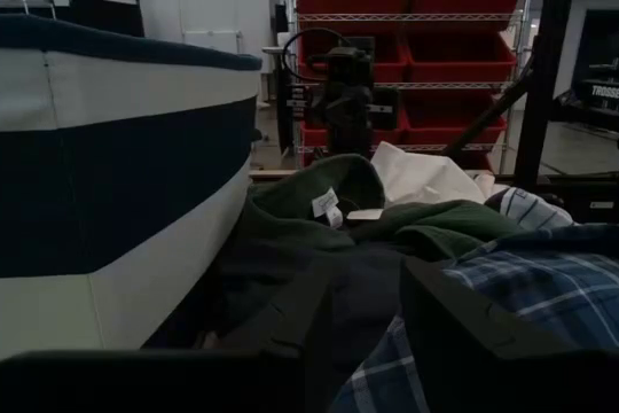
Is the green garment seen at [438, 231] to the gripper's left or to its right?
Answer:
right
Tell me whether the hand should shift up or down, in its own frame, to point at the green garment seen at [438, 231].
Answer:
down
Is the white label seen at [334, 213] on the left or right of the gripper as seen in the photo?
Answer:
left
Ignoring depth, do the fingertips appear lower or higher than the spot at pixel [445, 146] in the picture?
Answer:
lower
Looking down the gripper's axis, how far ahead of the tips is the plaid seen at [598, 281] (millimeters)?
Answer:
34mm
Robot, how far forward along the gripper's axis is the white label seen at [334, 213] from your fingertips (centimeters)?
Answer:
26.3cm
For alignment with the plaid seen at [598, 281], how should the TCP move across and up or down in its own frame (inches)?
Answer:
right by 3.8in, down by 0.9in
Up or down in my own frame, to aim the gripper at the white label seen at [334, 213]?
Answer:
down
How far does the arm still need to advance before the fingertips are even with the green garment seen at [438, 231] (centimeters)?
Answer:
21.2cm
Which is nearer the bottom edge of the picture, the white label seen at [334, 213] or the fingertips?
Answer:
the fingertips
